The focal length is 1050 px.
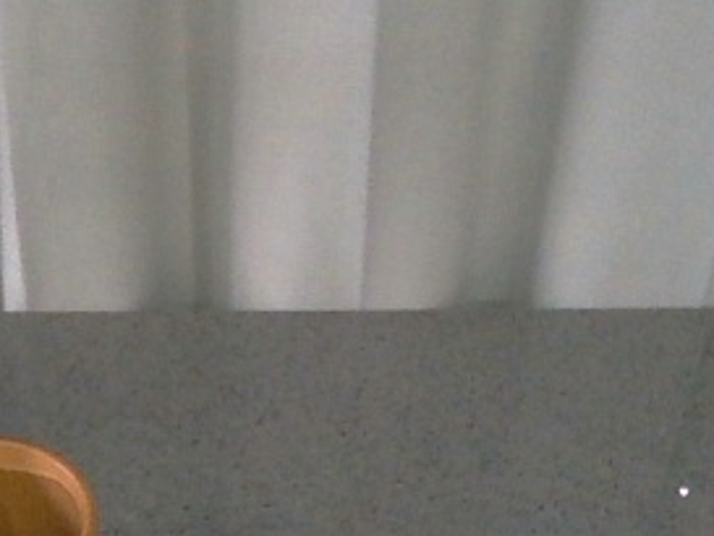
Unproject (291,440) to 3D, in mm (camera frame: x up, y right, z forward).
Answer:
(-91, -35, 552)

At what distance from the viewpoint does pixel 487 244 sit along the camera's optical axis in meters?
0.68

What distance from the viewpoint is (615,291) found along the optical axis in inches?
27.46

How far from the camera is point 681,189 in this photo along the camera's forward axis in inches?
26.02

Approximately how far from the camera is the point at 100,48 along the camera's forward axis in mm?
554

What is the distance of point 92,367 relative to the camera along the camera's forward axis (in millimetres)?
592

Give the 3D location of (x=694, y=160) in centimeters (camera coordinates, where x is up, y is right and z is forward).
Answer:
(6.4, 19.6, 65.2)

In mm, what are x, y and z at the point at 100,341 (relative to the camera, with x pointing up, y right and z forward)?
(-44, -154, 612)

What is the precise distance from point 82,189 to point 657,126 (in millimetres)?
338

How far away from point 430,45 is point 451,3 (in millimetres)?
25

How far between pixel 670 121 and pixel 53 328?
1.263 ft

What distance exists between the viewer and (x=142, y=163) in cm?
60.4

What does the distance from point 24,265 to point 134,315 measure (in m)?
0.07

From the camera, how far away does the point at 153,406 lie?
0.57 metres

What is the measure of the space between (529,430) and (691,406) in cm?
9.7

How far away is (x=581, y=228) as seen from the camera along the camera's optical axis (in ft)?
2.21

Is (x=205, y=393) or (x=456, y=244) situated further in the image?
(x=456, y=244)

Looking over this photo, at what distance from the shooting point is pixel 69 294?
0.64 meters

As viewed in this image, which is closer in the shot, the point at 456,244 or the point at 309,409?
the point at 309,409

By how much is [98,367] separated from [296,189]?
157 millimetres

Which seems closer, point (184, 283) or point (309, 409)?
point (309, 409)
